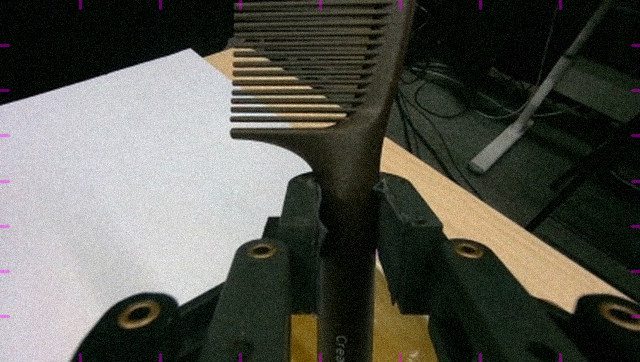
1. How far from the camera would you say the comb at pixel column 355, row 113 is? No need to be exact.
Somewhere near 9 cm.
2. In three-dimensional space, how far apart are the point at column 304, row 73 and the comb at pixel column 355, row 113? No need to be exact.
Looks like 2 cm.
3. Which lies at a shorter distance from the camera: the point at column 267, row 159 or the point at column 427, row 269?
The point at column 427, row 269 is closer to the camera.
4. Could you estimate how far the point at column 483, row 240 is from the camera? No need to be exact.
Roughly 34 cm.
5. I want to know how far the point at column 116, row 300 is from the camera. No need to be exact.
It's about 24 cm away.
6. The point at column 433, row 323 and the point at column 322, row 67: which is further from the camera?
The point at column 322, row 67 is the farther one.
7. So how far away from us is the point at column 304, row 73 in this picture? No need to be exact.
10 cm from the camera.
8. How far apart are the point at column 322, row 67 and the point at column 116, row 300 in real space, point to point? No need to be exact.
About 24 cm, straight-line.
